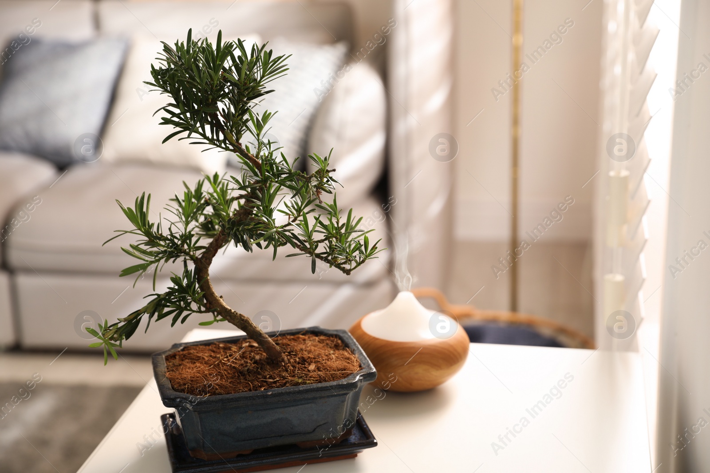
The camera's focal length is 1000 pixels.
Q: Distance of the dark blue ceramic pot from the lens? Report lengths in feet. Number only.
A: 3.6
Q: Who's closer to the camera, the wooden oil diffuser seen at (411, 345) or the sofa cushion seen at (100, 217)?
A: wooden oil diffuser
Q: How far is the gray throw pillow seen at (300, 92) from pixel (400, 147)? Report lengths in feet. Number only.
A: 0.9
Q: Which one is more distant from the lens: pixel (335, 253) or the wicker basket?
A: wicker basket
